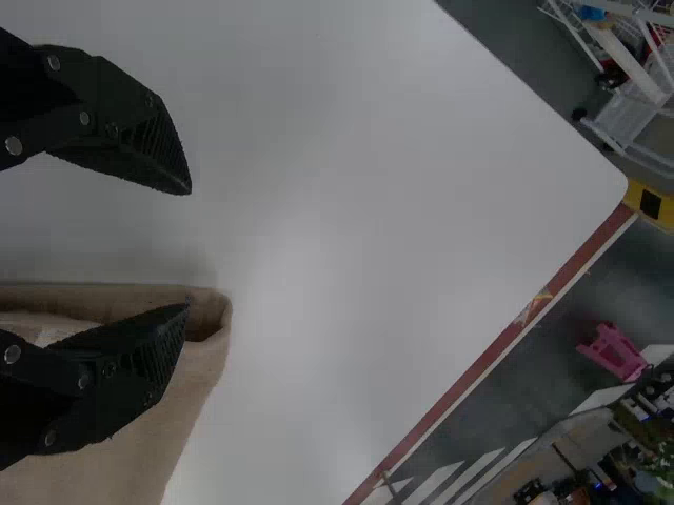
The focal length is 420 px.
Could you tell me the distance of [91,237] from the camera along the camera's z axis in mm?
222

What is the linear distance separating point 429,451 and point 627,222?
8.426ft

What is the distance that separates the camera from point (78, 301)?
0.775 ft

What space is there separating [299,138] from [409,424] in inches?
20.15

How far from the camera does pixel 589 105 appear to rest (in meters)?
1.635

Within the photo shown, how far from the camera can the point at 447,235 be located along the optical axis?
35.9 cm

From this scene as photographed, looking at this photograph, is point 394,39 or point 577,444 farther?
point 577,444

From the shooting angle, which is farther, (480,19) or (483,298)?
(480,19)

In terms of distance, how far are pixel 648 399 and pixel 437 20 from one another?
379.22 inches

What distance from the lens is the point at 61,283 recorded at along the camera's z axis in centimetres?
23.1

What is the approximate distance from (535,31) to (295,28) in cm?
141.5

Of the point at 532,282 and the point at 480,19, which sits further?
the point at 480,19

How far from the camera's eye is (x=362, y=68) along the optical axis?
0.228 metres

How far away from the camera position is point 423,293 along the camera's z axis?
1.314 feet

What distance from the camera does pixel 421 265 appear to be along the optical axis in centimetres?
37.2

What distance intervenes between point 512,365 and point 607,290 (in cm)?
93.8

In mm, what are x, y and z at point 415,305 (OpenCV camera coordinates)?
(78, 57, 409)

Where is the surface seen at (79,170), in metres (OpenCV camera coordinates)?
(-0.125, -0.038, 0.199)

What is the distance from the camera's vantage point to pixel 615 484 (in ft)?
26.151

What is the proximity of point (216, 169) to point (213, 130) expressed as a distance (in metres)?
0.023

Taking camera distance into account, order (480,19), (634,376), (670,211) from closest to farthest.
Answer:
(480,19) < (670,211) < (634,376)

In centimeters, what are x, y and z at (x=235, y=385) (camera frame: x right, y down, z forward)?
(-8.9, 12.1, 36.4)

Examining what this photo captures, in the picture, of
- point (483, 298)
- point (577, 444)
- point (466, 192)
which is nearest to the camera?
point (466, 192)
